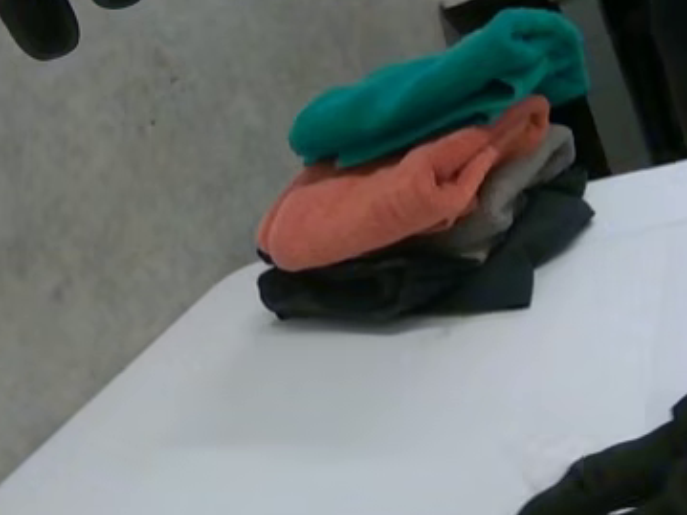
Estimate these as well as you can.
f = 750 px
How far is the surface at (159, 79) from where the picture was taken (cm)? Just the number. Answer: 91.5
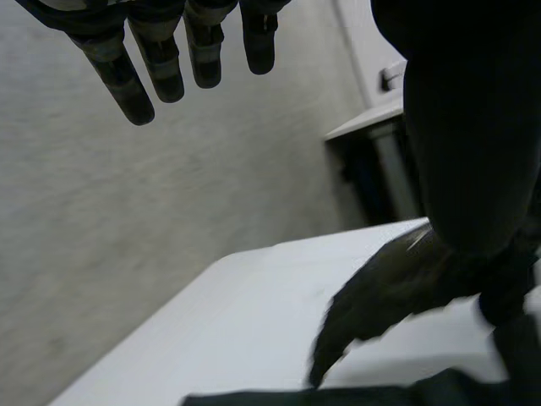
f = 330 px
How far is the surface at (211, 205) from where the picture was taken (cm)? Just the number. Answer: 93.5
